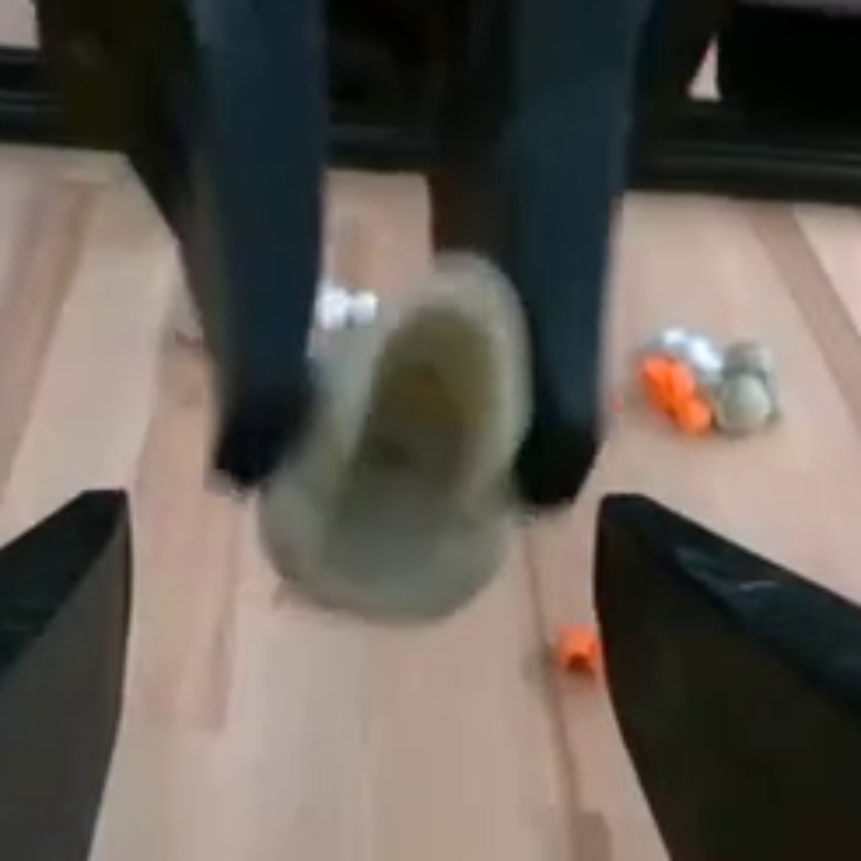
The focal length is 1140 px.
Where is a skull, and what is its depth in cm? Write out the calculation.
Pixel: (400, 470)
Opposite edges: (316, 404), (514, 465)
Span in pixels = √((514 - 316)² + (465 - 404)²) = 207 px
True span ≈ 1.5 cm
Depth = focal length · true span / span in pixels = 1140 · 1.5 / 207 = 8.3 cm
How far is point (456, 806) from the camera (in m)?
0.322
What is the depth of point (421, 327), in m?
0.080
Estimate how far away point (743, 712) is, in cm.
7.9
